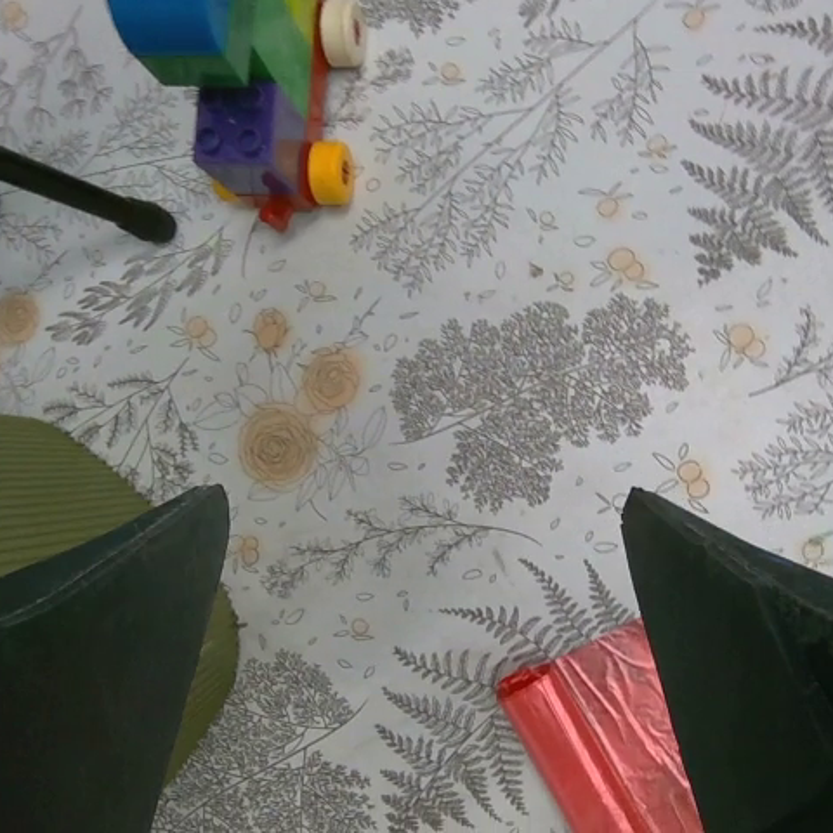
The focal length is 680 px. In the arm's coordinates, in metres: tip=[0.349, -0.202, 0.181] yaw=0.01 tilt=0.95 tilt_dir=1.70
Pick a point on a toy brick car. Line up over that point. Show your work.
Toy brick car: at (259, 56)
Spot straight below the gripper: (489, 485)
Error right in the image ≈ -0.075 m
Error up in the image ≈ 0.155 m
Image right, in the arm's axes = (cos(yaw), sin(yaw)) = (cos(0.01), sin(0.01)) = (1.000, 0.010)
Image up, in the arm's axes = (-sin(yaw), cos(yaw)) = (-0.010, 1.000)
Move = error right * image right + error up * image up = -0.075 * (1.000, 0.010) + 0.155 * (-0.010, 1.000) = (-0.077, 0.154) m
Target = tip + move = (0.349, -0.202) + (-0.077, 0.154) = (0.272, -0.048) m
Length of the move = sqrt((-0.077)^2 + 0.154^2) = 0.172 m
Lined up before moving (within 0.02 m)? 0.172 >= 0.02, so no
